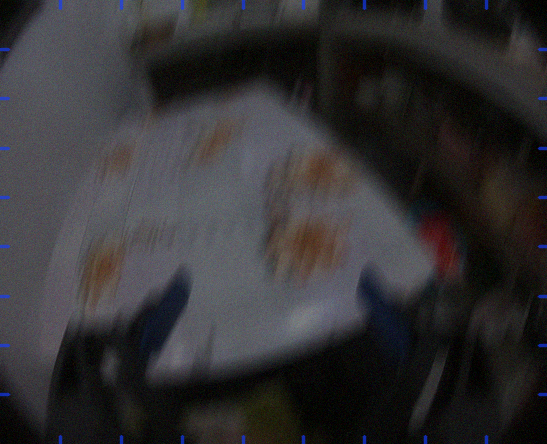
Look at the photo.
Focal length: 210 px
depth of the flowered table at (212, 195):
0.28 m
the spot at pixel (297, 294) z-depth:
0.18 m
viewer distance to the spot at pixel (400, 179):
0.97 m
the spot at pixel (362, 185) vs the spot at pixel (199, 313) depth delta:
0.09 m
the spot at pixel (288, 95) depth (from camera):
1.13 m
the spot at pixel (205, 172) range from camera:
0.32 m
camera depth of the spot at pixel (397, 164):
1.05 m
